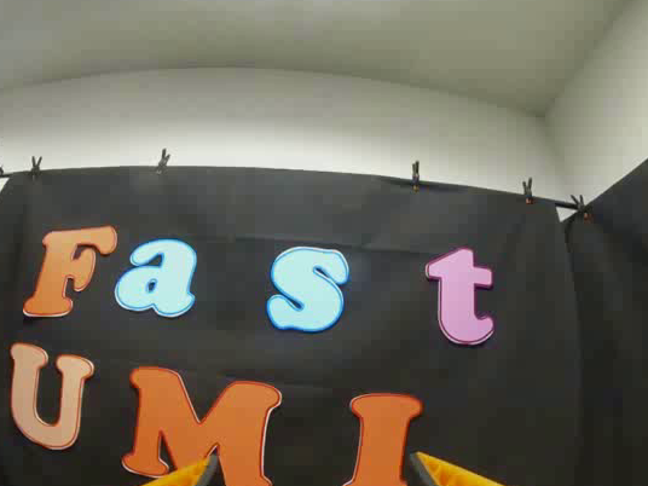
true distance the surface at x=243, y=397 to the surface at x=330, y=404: 19 centimeters
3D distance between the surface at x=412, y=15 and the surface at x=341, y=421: 245 centimeters
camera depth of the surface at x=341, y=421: 75 centimeters
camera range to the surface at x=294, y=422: 74 centimeters
